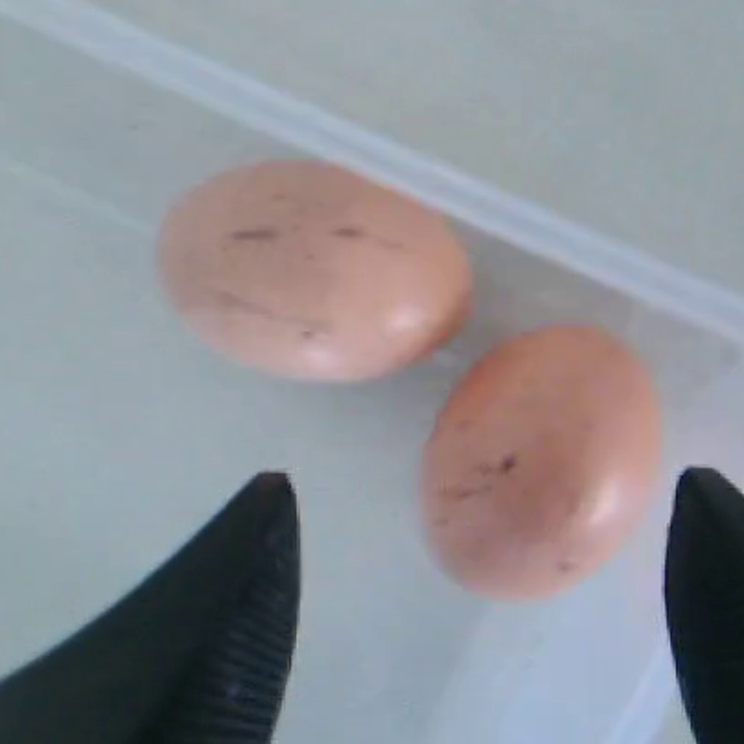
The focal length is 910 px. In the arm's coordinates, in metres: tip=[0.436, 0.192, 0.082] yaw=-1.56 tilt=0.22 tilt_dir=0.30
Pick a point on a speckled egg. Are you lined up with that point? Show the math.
Speckled egg: pixel (542, 459)
Going straight down, the gripper lands at: (496, 441)
Error right in the image ≈ 0.008 m
Error up in the image ≈ -0.002 m
Image right, in the arm's axes = (cos(yaw), sin(yaw)) = (cos(-1.56), sin(-1.56)) = (0.011, -1.000)
Image up, in the arm's axes = (-sin(yaw), cos(yaw)) = (1.000, 0.011)
Move = error right × image right + error up × image up = 0.008 × (0.011, -1.000) + (-0.002) × (1.000, 0.011) = (-0.002, -0.008) m
New position = tip + move = (0.436, 0.192) + (-0.002, -0.008) = (0.434, 0.184) m
Length of the move = √((-0.002)² + (-0.008)²) = 0.008 m
Lined up (within 0.02 m)? 0.008 < 0.02, so yes
